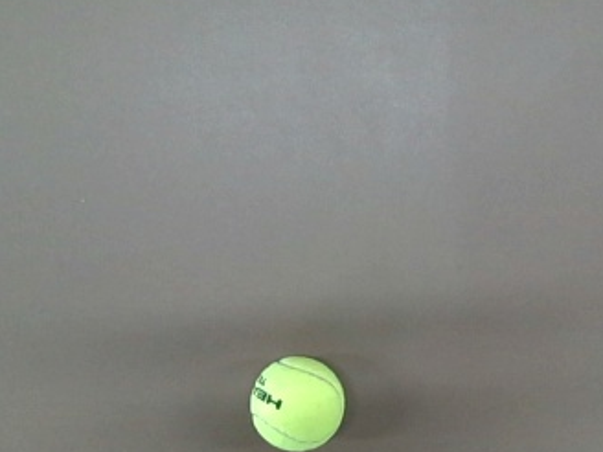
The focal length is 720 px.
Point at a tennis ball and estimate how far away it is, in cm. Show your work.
Position in the image: (298, 395)
Edge pixels: (250, 404), (344, 404)
Size in pixels = 344 - 250 = 94 px
Real size ≈ 6.4 cm
Distance from the camera = focal length · real size / size in pixels = 720 · 6.4 / 94 = 49.0 cm
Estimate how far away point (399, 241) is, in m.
0.53
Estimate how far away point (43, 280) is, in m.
0.52
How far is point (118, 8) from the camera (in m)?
0.50
